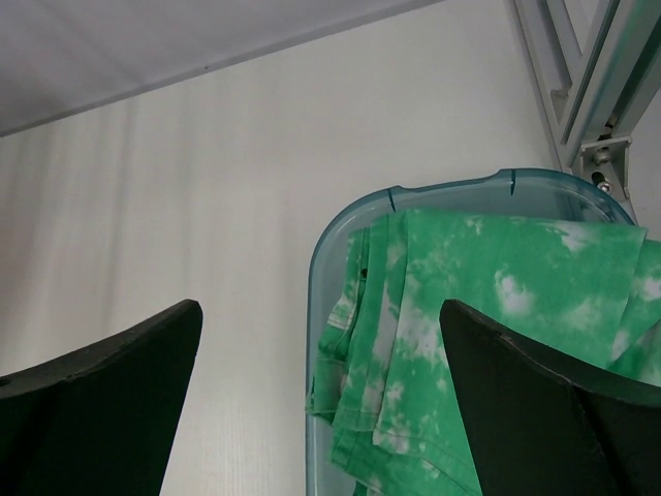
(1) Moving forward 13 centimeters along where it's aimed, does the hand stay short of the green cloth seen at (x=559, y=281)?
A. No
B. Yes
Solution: A
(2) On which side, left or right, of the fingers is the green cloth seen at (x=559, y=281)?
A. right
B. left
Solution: A
